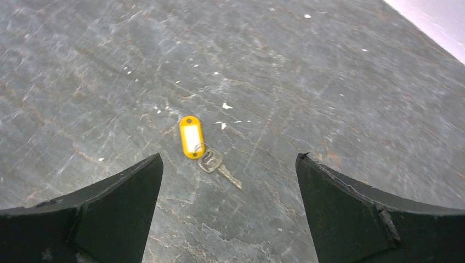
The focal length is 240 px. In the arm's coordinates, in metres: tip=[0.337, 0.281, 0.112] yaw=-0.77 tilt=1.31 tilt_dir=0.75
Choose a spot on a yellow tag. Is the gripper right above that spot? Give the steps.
Yellow tag: pixel (189, 124)
Where the gripper would land: (212, 188)
Offset right in the image ≈ -0.027 m
Offset up in the image ≈ 0.065 m
Image right, in the arm's axes = (cos(yaw), sin(yaw)) = (cos(-0.77), sin(-0.77)) = (0.718, -0.696)
Image up, in the arm's axes = (-sin(yaw), cos(yaw)) = (0.696, 0.718)
Move = offset right × image right + offset up × image up = -0.027 × (0.718, -0.696) + 0.065 × (0.696, 0.718) = (0.026, 0.065) m
Goal = tip + move = (0.337, 0.281) + (0.026, 0.065) = (0.363, 0.346) m
Distance to move = √(0.026² + 0.065²) = 0.070 m
Lined up (within 0.02 m)? 0.070 ≥ 0.02, so no
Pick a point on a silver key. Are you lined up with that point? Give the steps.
Silver key: pixel (210, 161)
Where the gripper would land: (212, 188)
Offset right in the image ≈ -0.002 m
Offset up in the image ≈ 0.027 m
Image right, in the arm's axes = (cos(yaw), sin(yaw)) = (cos(-0.77), sin(-0.77)) = (0.718, -0.696)
Image up, in the arm's axes = (-sin(yaw), cos(yaw)) = (0.696, 0.718)
Move = offset right × image right + offset up × image up = -0.002 × (0.718, -0.696) + 0.027 × (0.696, 0.718) = (0.017, 0.021) m
Goal = tip + move = (0.337, 0.281) + (0.017, 0.021) = (0.354, 0.302) m
Distance to move = √(0.017² + 0.021²) = 0.027 m
Lined up (within 0.02 m)? 0.027 ≥ 0.02, so no
